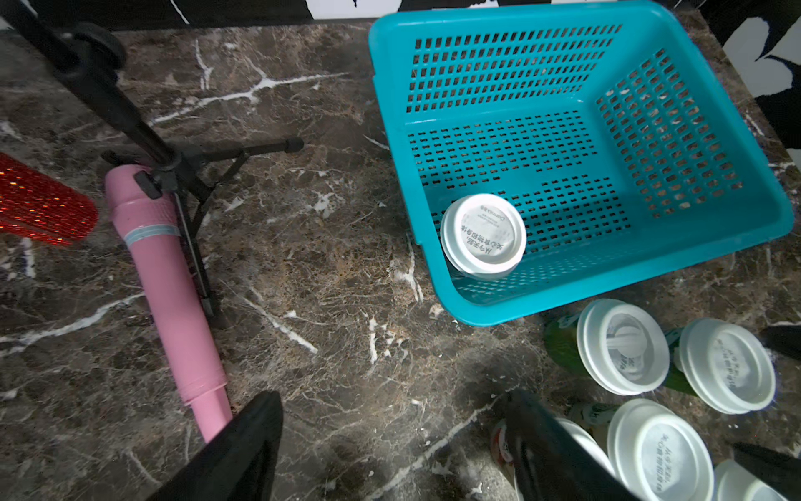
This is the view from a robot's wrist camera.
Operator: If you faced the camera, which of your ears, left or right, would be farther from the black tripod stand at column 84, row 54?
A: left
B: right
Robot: A: left
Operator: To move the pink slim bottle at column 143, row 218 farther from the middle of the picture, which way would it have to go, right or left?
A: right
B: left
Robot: B: left
